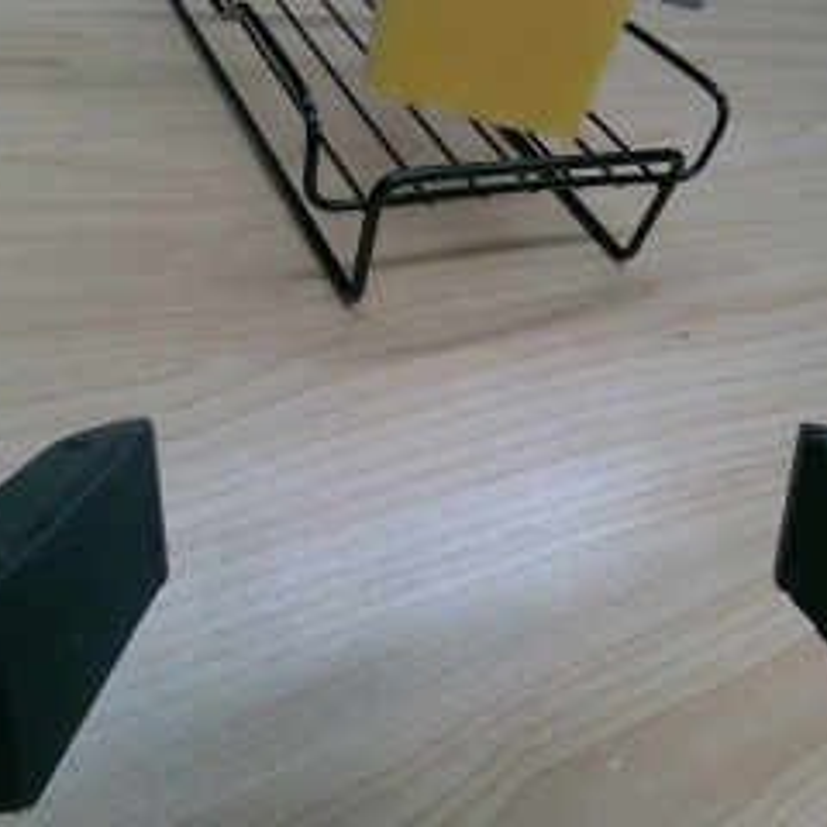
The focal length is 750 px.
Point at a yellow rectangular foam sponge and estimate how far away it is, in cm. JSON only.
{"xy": [497, 60], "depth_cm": 21.8}
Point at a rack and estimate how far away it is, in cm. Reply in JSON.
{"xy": [508, 163], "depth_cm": 19.9}
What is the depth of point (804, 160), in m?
0.35
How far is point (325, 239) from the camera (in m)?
0.23
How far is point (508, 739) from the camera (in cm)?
15.1
